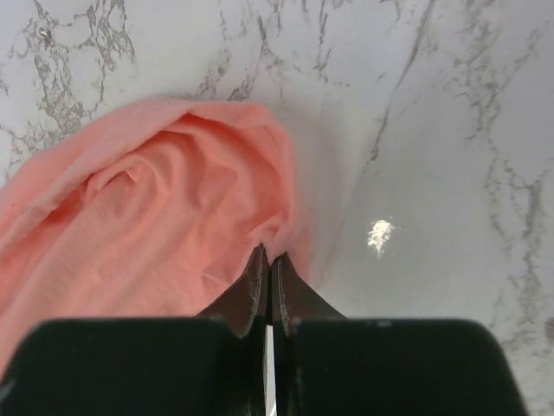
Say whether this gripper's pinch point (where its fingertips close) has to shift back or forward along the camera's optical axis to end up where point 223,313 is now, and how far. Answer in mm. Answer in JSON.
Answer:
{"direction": "back", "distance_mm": 70}

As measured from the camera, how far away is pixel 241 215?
0.173 m

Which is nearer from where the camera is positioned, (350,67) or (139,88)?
(350,67)

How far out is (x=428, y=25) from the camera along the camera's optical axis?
0.146 m

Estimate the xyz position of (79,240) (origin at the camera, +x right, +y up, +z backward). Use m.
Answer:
(-0.102, -0.016, -0.174)

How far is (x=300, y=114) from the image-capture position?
0.537ft

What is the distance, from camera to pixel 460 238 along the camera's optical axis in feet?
0.530

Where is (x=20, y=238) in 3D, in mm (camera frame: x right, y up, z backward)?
(-138, -16, -181)

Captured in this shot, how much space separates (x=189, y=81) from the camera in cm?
17.1

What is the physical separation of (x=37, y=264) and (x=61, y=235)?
0.035 m

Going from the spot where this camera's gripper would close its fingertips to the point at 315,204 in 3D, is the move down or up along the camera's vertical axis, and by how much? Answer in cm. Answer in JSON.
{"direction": "up", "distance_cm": 2.3}

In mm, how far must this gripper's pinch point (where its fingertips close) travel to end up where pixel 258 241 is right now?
19

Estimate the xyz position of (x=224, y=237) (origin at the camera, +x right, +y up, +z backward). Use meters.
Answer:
(-0.027, -0.015, -0.177)

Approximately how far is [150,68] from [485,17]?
0.514 feet

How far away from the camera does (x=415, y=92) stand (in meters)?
0.153

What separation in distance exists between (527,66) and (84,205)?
0.715ft

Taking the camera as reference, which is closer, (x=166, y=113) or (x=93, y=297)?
(x=166, y=113)

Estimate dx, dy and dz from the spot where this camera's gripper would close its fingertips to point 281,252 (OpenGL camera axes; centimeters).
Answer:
(0.4, 0.3, 1.2)

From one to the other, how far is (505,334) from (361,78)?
0.144 metres

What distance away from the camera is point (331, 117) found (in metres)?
0.161

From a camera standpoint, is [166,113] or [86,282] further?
[86,282]

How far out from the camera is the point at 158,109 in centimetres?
15.7

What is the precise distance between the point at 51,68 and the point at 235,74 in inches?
4.14

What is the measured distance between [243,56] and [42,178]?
0.122 metres

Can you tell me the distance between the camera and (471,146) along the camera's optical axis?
15.3 cm
